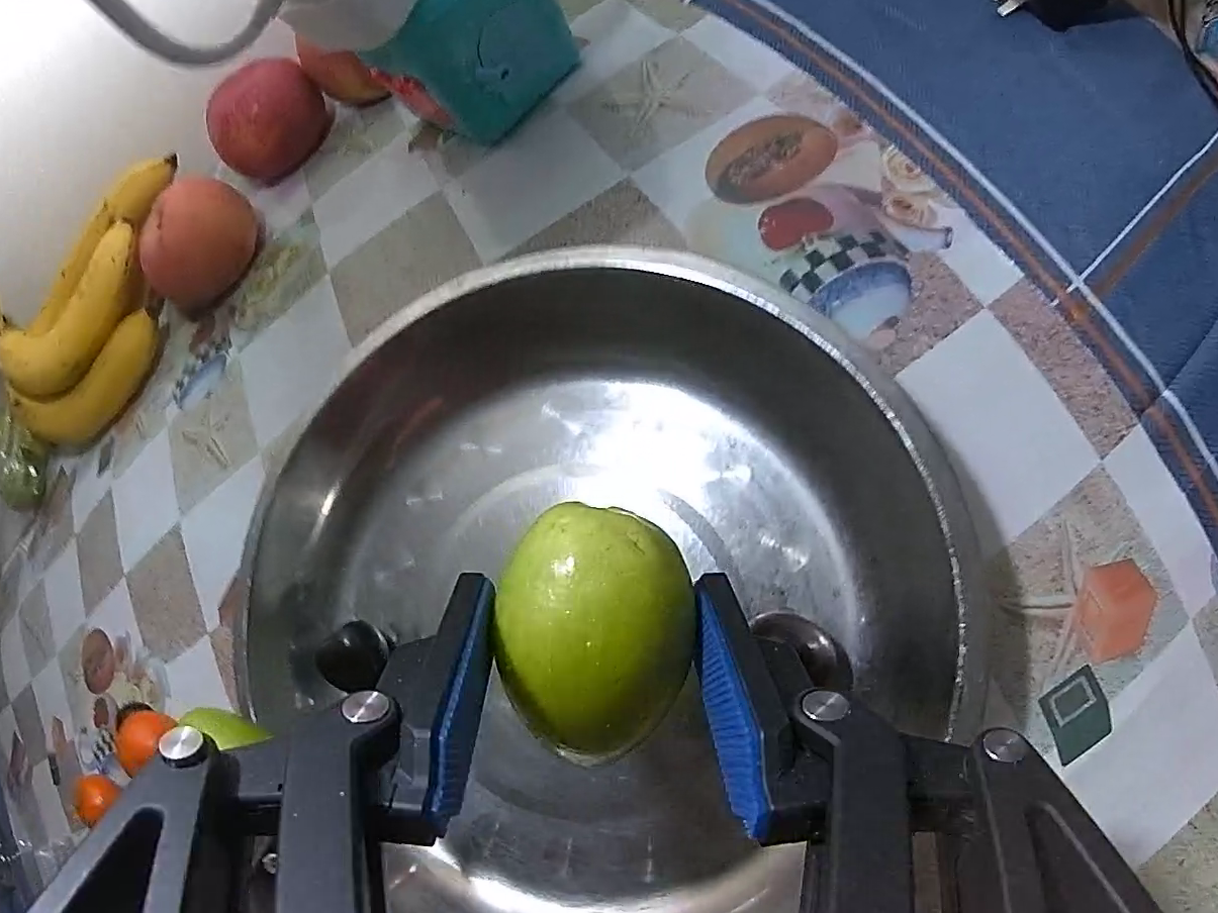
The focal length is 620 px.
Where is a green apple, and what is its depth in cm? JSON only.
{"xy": [591, 601], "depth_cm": 10.0}
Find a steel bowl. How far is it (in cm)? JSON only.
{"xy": [665, 387], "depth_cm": 19.3}
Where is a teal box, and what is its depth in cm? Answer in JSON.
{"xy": [485, 40], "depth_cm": 21.4}
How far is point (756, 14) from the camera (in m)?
0.233
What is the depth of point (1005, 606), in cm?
14.1
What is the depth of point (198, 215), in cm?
26.2
